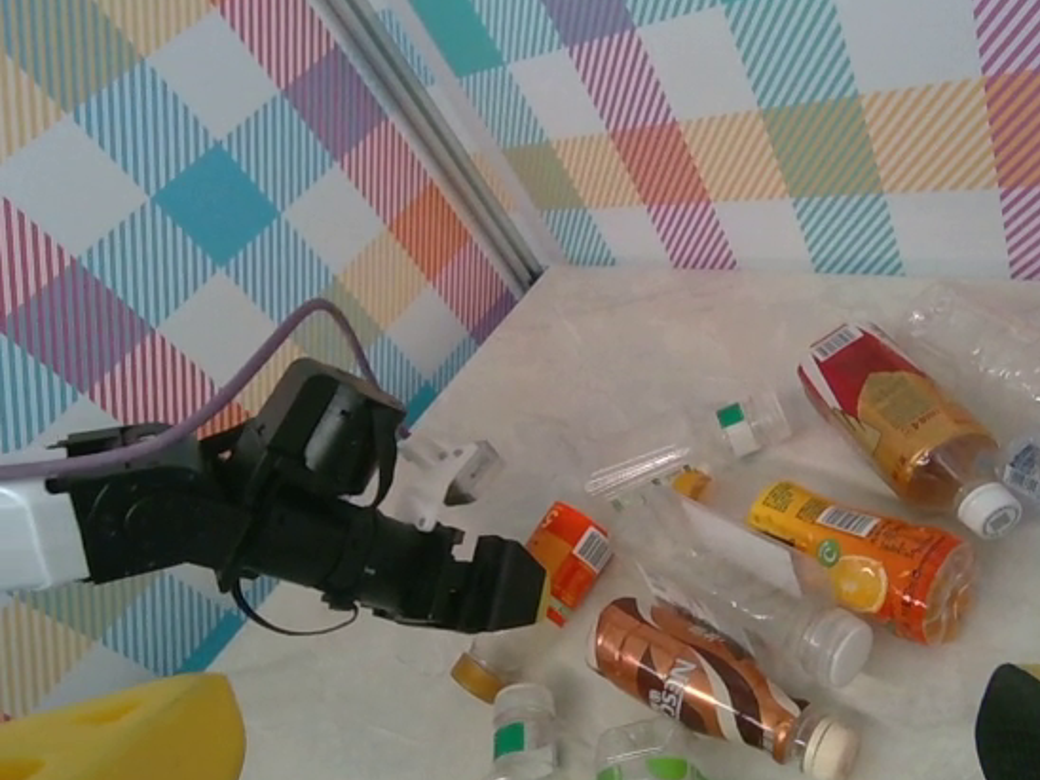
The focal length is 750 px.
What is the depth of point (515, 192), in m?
0.901
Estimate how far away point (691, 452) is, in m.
0.555
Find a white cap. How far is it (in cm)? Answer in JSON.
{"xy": [989, 509], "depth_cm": 42.0}
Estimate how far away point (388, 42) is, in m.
0.806
